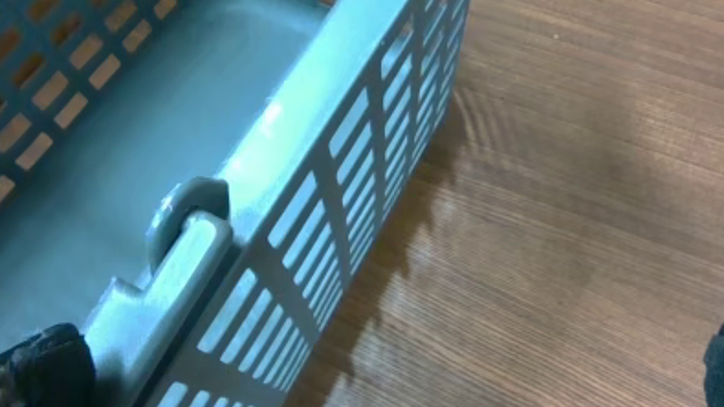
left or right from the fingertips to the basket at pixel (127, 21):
left
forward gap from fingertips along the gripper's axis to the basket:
0.364 m
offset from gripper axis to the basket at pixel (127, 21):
left: 0.205 m and down: 0.036 m
